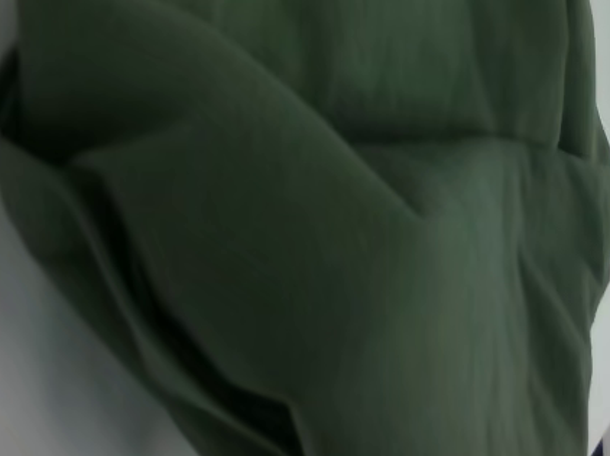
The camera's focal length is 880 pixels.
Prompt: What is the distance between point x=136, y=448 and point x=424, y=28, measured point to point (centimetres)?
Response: Close to 14.9 cm.

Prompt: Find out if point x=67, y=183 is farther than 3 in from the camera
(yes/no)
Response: Yes

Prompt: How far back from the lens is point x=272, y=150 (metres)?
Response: About 0.136 m.

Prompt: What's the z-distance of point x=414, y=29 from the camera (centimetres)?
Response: Approximately 26.0 cm.

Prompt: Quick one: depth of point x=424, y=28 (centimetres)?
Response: Somewhere near 26.4 cm.

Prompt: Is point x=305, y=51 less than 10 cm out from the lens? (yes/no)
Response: No

